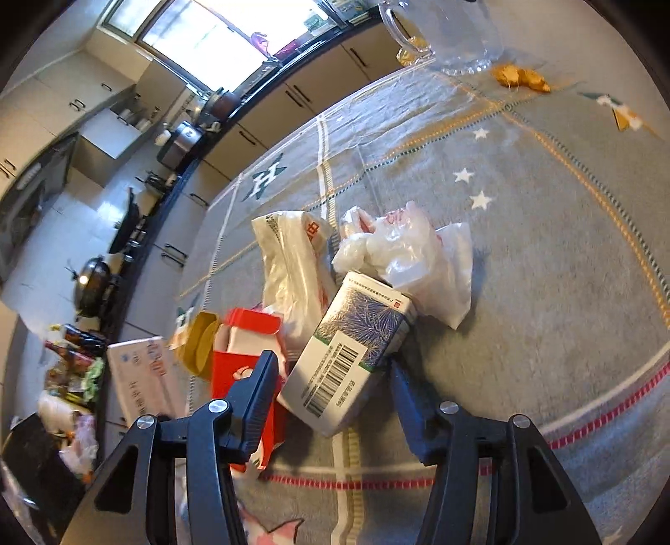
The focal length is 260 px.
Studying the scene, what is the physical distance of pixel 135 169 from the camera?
1.401 meters

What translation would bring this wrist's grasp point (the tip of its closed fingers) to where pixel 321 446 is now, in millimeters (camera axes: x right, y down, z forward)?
(-7, 60, 7)

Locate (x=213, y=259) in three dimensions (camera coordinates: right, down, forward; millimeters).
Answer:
(-181, -46, 367)

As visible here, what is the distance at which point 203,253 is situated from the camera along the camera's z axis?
0.412 m

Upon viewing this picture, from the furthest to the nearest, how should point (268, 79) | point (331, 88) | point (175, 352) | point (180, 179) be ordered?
point (268, 79) > point (180, 179) > point (331, 88) > point (175, 352)

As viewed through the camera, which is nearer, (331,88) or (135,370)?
(135,370)

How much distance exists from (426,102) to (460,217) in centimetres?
19.0

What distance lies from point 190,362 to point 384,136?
0.321 m

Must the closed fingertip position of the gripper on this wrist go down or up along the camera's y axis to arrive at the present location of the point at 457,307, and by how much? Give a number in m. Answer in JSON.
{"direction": "up", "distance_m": 0.028}

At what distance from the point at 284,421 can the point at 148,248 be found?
113.6 cm

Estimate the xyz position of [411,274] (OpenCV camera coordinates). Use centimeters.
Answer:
(3.6, -0.6, 10.9)

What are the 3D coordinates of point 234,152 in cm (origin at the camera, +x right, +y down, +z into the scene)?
(-60.3, -85.8, 136.6)

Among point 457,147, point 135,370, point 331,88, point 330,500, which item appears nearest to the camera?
point 330,500

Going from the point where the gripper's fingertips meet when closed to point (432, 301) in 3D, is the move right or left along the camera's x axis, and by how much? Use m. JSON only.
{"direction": "right", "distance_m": 0.046}

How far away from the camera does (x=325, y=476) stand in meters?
0.125

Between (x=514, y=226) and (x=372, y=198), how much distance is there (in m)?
0.120

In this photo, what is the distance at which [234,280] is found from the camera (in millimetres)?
291

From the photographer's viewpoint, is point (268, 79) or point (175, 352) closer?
point (175, 352)

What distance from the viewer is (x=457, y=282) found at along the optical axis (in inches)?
4.46

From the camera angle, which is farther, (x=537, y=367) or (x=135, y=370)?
(x=135, y=370)

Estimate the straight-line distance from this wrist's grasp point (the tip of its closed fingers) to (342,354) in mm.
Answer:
18

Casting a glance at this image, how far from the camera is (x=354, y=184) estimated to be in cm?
23.2

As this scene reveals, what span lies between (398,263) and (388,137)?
195mm

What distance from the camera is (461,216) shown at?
0.484ft

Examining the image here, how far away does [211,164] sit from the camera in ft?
4.635

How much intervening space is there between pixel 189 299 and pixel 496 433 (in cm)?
41.4

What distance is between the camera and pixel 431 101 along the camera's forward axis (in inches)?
8.74
